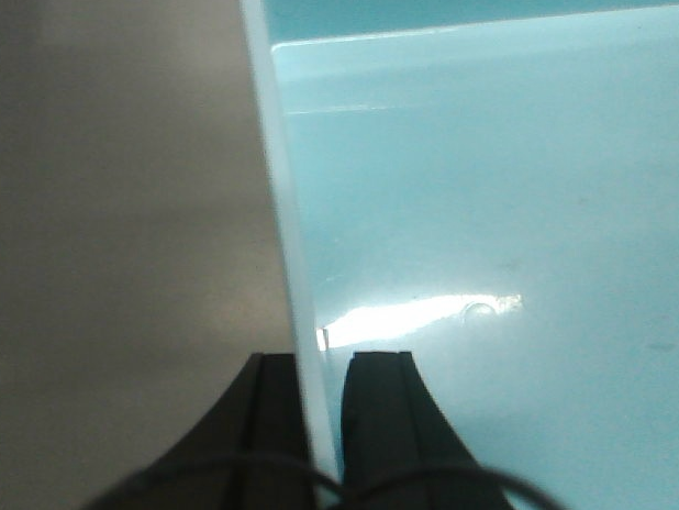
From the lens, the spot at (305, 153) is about 18.5 centimeters away.
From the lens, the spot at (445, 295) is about 17.8 centimeters away.
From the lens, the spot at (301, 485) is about 7.3 centimeters away.
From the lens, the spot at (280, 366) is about 9.9 centimeters away.
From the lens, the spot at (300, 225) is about 17.4 centimeters away.
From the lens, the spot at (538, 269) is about 18.7 centimeters away.
